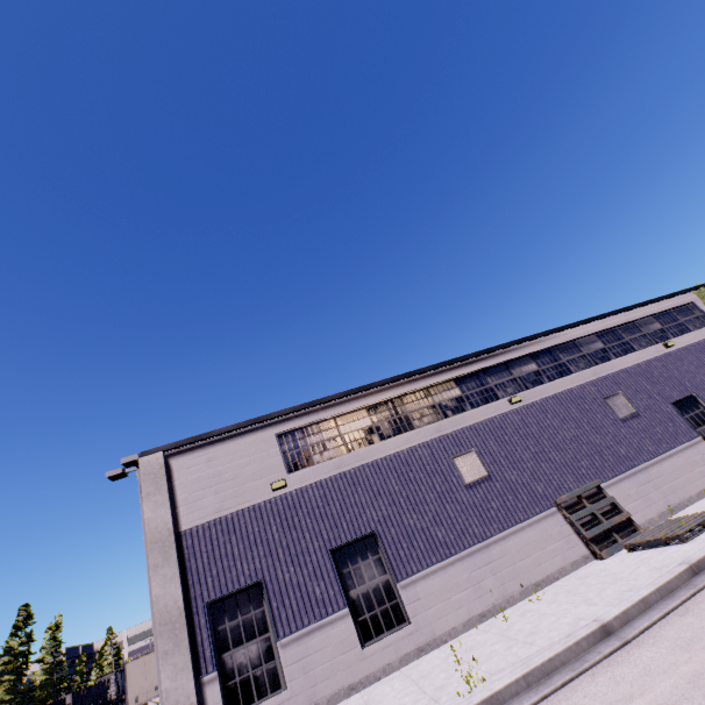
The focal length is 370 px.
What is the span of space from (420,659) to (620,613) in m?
5.28

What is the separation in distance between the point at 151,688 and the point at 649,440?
3392 centimetres

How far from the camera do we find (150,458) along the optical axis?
1153 cm

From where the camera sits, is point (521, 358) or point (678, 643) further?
point (521, 358)

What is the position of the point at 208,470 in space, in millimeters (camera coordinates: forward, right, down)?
(11736, -4578, 3809)

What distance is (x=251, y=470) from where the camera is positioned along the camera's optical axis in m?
11.9

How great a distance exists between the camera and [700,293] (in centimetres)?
1979

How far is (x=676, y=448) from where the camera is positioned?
14352 mm

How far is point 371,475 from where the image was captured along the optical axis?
484 inches

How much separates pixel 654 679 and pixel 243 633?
8868mm

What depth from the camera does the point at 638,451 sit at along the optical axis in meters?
14.1

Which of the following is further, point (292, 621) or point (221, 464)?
point (221, 464)

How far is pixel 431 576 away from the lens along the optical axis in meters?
10.8

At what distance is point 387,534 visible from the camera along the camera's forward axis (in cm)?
1134

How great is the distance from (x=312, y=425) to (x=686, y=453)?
1423 centimetres

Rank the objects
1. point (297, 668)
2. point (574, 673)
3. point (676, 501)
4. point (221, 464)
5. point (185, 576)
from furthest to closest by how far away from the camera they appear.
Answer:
point (676, 501)
point (221, 464)
point (185, 576)
point (297, 668)
point (574, 673)

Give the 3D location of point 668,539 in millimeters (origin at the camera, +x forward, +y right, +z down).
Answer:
(9494, 7982, 4772)

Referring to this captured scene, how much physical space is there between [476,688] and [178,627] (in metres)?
7.27

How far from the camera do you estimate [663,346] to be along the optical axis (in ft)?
57.0

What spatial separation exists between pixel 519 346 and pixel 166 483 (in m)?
14.5

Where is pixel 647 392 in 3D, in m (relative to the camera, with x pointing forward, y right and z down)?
(15.72, 12.31, 1.75)

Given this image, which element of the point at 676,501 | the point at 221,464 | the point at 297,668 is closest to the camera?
the point at 297,668
